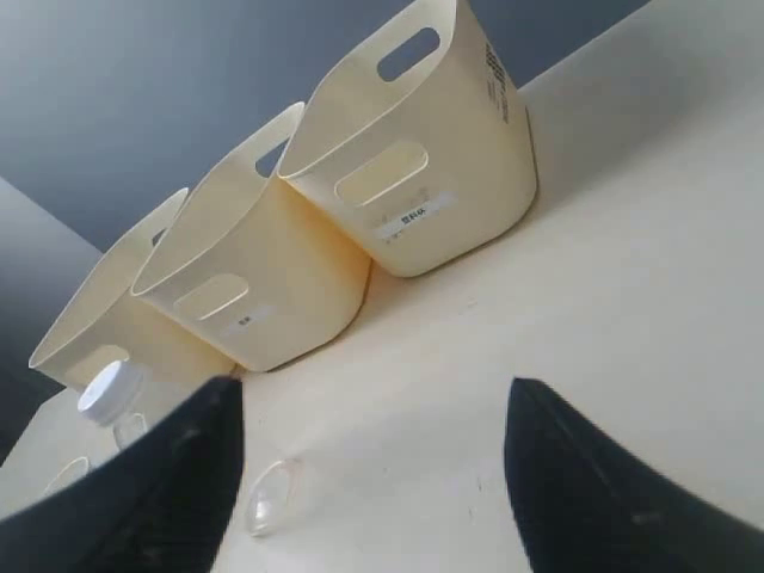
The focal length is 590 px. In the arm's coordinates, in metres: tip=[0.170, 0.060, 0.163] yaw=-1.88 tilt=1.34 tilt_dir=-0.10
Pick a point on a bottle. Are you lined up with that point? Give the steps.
Bottle: pixel (105, 388)
Where the gripper would land if lowered vertically: below the image
Offset right in the image ≈ -0.240 m
Offset up in the image ≈ 0.157 m
Image right, in the arm's axes = (cos(yaw), sin(yaw)) = (cos(-1.88), sin(-1.88)) = (-0.304, -0.953)
Image up, in the arm's axes = (-sin(yaw), cos(yaw)) = (0.953, -0.304)
Move = offset right · image right + offset up · image up = -0.240 · (-0.304, -0.953) + 0.157 · (0.953, -0.304) = (0.223, 0.181) m
Goal = tip + move = (0.170, 0.060) + (0.223, 0.181) = (0.393, 0.241) m
Length of the move = √(0.223² + 0.181²) = 0.287 m
Lined up (within 0.02 m)? 0.287 ≥ 0.02, so no
